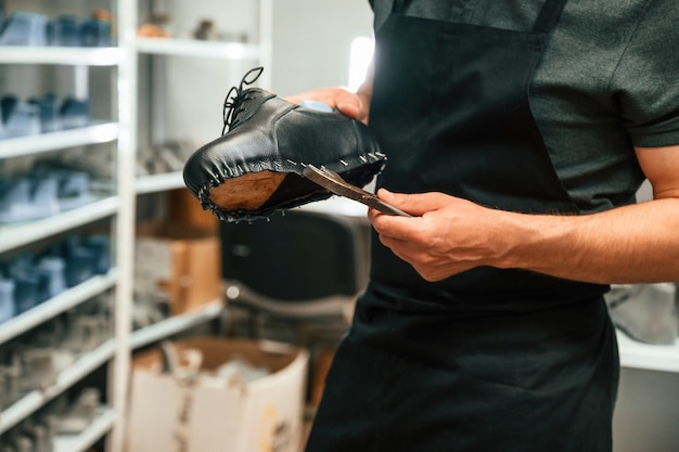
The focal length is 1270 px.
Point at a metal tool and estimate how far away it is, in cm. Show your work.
Position in the image: (348, 190)
Edge pixels: (304, 168), (411, 216)
Apparent span = √((411 − 304)² + (216 − 168)²) = 117 px
Physical span ≈ 14.5 cm
Distance = focal length × physical span / apparent span = 1270 × 14.5 / 117 = 157.4 cm
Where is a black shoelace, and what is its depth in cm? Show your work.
Position in the image: (238, 99)
Edge pixels: (221, 133), (255, 67)
Apparent span = √((255 − 221)² + (133 − 67)²) = 74 px
Physical span ≈ 10.3 cm
Distance = focal length × physical span / apparent span = 1270 × 10.3 / 74 = 176.8 cm
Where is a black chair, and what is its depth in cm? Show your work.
Position in the image: (295, 268)
Edge pixels: (222, 271), (367, 265)
Apparent span = √((367 − 222)² + (271 − 265)²) = 145 px
Physical span ≈ 39.9 cm
Distance = focal length × physical span / apparent span = 1270 × 39.9 / 145 = 349.5 cm
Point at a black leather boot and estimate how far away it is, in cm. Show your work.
Position in the image: (277, 154)
Edge pixels: (183, 171), (374, 139)
Apparent span = √((374 − 183)² + (171 − 139)²) = 194 px
Physical span ≈ 25.5 cm
Distance = focal length × physical span / apparent span = 1270 × 25.5 / 194 = 166.9 cm
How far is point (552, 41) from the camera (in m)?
1.690
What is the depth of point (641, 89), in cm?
162.5
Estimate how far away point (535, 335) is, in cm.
176.7
